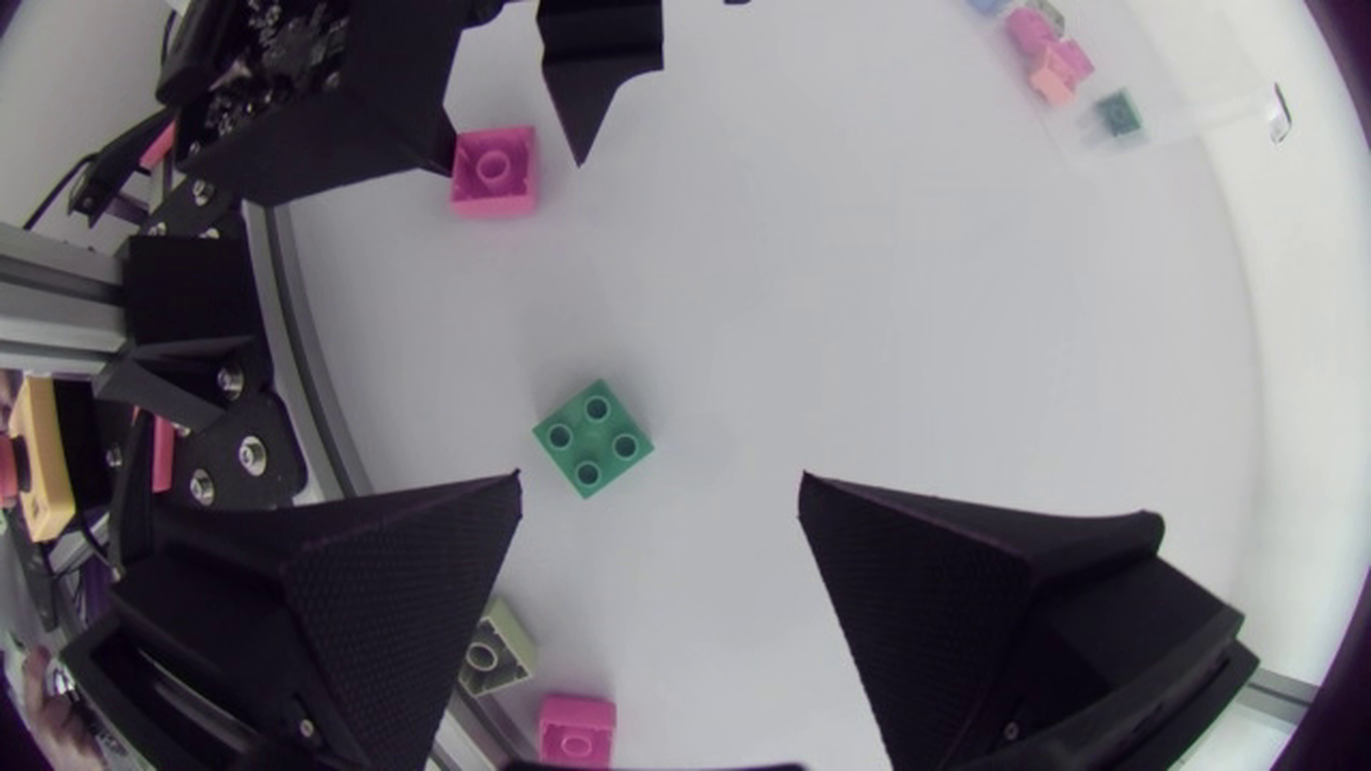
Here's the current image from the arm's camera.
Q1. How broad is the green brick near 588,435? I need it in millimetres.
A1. Close to 30 millimetres.

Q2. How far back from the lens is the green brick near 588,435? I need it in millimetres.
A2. Close to 166 millimetres.

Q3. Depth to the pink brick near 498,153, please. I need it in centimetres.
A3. Looks like 16.8 centimetres.

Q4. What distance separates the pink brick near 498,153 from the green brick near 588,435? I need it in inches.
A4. Around 4.4 inches, point to point.

